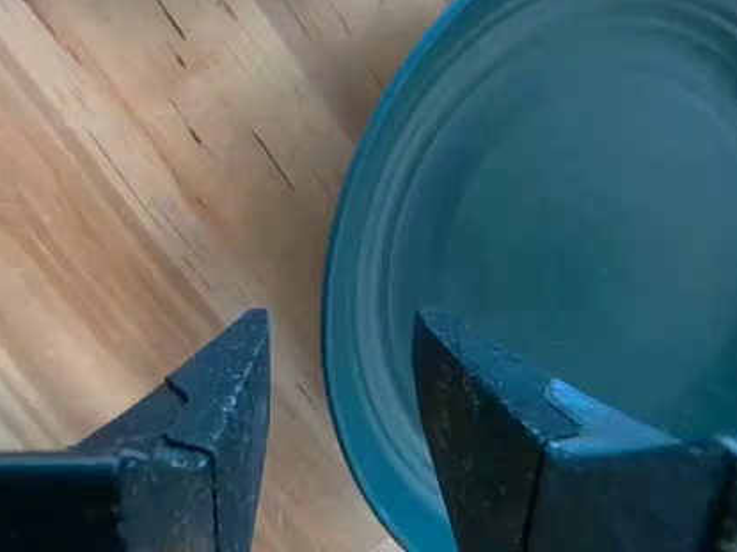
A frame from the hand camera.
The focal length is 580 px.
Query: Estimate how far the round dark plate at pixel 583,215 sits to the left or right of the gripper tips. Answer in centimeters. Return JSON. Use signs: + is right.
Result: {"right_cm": 7.9}
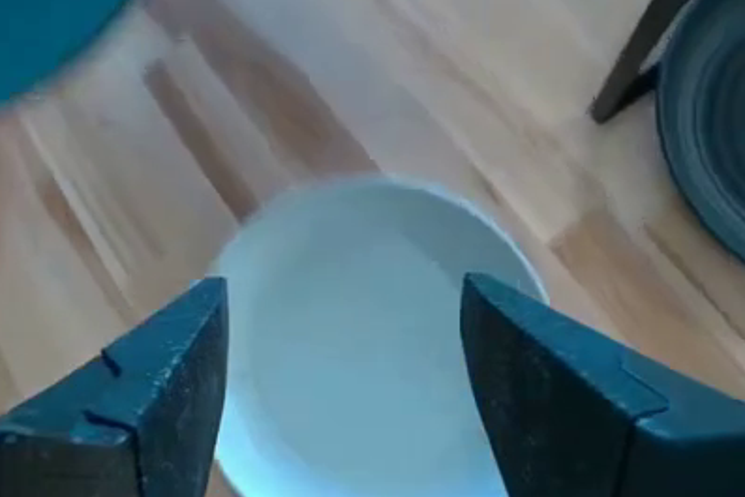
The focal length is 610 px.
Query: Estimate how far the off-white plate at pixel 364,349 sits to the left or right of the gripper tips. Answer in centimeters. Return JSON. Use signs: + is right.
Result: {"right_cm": 3.1}
